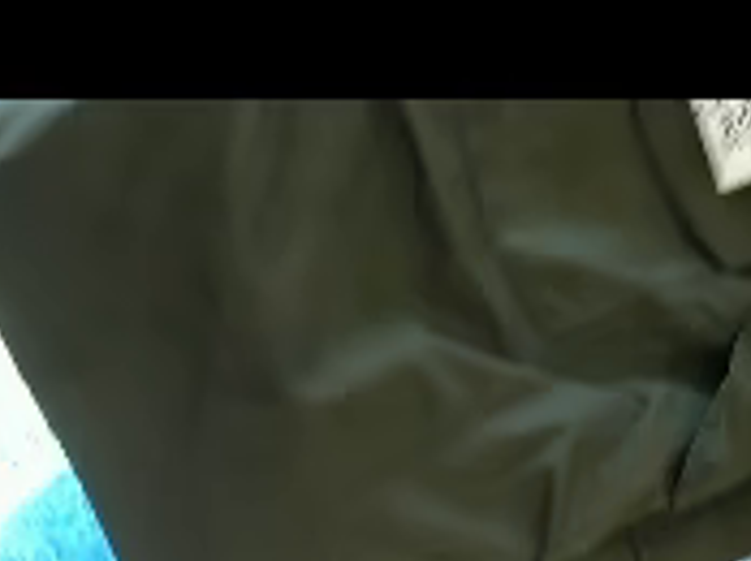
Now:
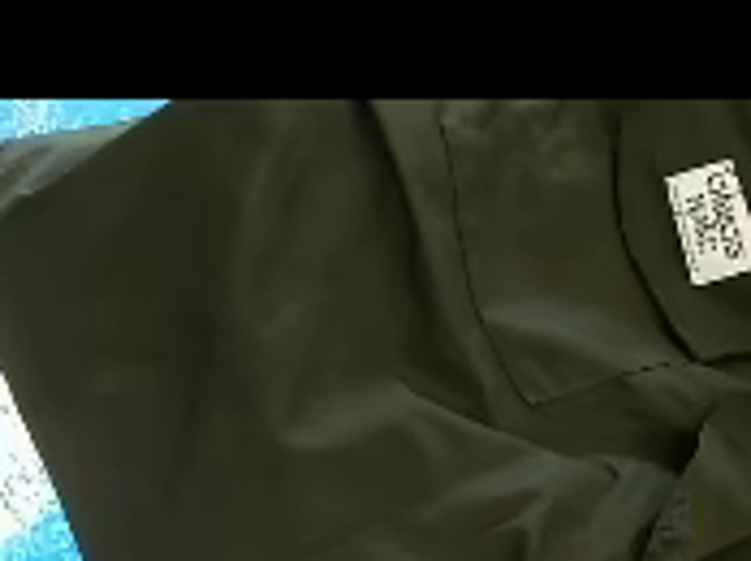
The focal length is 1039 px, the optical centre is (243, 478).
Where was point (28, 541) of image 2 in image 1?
[41, 502]
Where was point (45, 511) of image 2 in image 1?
[56, 471]
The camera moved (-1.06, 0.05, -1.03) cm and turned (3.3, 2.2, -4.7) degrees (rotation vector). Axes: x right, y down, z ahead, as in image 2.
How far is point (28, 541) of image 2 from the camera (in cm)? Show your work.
Same point in image 1: (41, 502)
Lens distortion: small
Corrected for the turn = (41, 502) rotated by (-3.3, -2.2, 4.7) degrees = (-5, 544)
Shift in x = -5 - 28 = -33 px
Pixels from centre = -5 - 243 = -248 px
Depth = (focal length · move right - pixels from centre · move ahead) / shift = (1039 · (-1.06) - (-248) · (-1.03)) / (-33) = (-1101.34 - 255.44) / (-33) = -1356.78 / (-33) = 41.1 cm
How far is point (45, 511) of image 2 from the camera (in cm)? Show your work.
Same point in image 1: (56, 471)
Lens distortion: small
Corrected for the turn = (56, 471) rotated by (-3.3, -2.2, 4.7) degrees = (13, 514)
Shift in x = 13 - 45 = -32 px
Pixels from centre = 13 - 243 = -230 px
Depth = (focal length · move right - pixels from centre · move ahead) / shift = (1039 · (-1.06) - (-230) · (-1.03)) / (-32) = (-1101.34 - 236.9) / (-32) = -1338.24 / (-32) = 41.8 cm
